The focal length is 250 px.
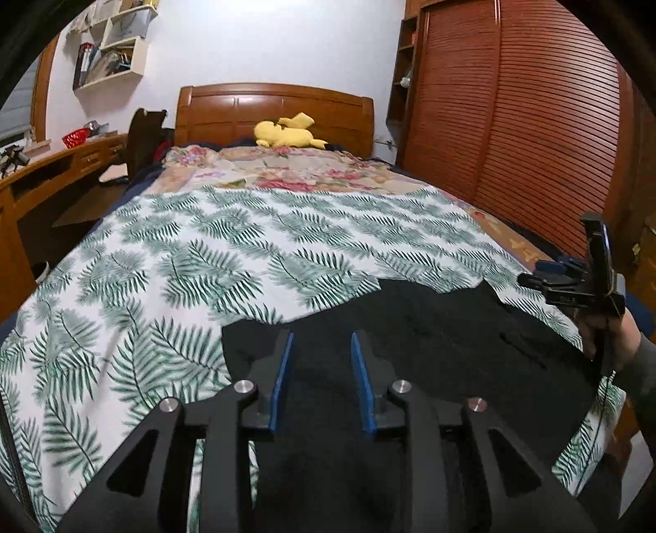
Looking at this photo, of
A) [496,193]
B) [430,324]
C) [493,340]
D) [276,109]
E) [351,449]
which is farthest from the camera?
[276,109]

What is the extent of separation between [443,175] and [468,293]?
1095 mm

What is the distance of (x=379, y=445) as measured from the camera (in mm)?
182

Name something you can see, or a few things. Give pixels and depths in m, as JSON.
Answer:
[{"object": "black garment", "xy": [410, 327], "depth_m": 0.330}, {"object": "bed", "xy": [244, 246], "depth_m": 0.478}, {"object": "palm-leaf sheet", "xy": [195, 262], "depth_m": 0.399}]

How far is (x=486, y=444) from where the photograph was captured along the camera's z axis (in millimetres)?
47

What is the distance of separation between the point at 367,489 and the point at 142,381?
24.7 centimetres

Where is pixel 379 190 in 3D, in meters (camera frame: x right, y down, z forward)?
(0.216, -0.318, 1.011)

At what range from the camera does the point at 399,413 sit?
0.067 m

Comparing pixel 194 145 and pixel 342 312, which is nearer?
pixel 342 312

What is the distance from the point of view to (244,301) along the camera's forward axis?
34.7cm

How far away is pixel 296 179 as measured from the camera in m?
1.055

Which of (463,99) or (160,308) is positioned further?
(463,99)

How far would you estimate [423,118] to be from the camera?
4.484ft

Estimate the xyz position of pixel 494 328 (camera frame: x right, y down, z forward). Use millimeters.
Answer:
(246, 89, 308)

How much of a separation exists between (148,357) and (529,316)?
590mm

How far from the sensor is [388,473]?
156 millimetres

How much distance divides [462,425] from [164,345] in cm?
30.5

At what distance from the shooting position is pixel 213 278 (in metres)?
0.375
